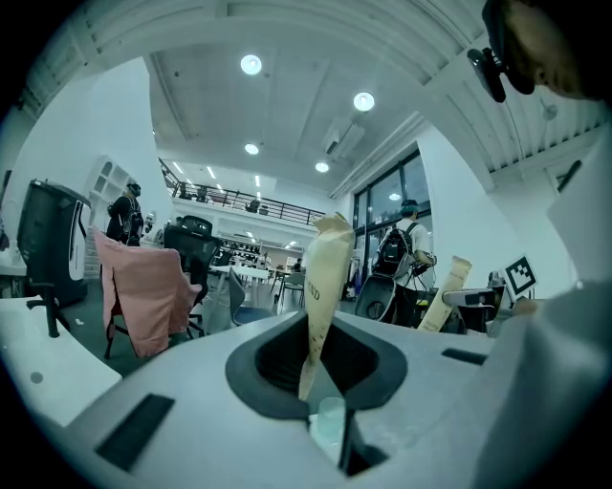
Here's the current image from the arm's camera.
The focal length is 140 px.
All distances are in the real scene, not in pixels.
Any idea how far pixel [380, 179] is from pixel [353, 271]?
11.2 feet

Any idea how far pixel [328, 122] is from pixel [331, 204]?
12.2 feet

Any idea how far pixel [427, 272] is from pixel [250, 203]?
21.6 feet

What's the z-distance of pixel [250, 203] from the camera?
19.5 feet

